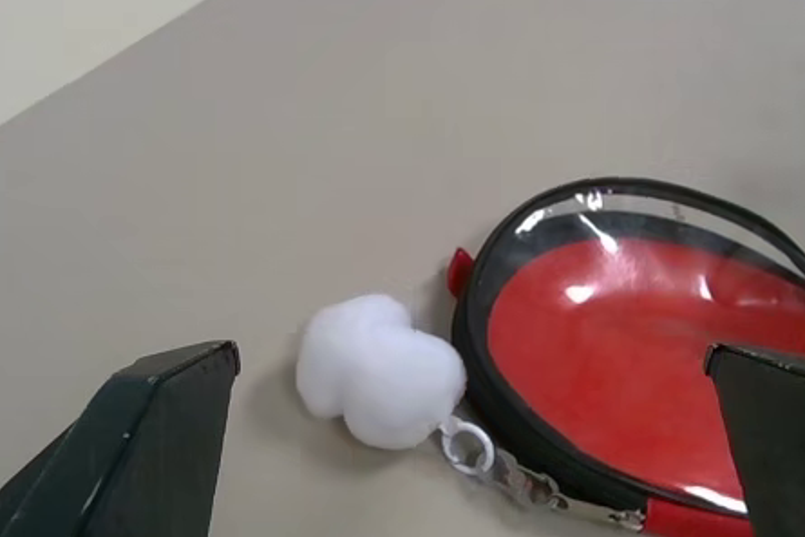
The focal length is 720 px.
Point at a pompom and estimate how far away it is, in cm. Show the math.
Location: (369, 369)
Endpoints: (308, 328), (448, 417)
Size in the image = √((448 − 308)² + (417 − 328)²) = 166 px
Real size ≈ 5.9 cm
Depth = focal length × real size / size in the image = 720 × 5.9 / 166 = 25.6 cm
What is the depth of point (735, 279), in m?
0.314
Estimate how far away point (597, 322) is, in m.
0.294
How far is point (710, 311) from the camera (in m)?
0.303
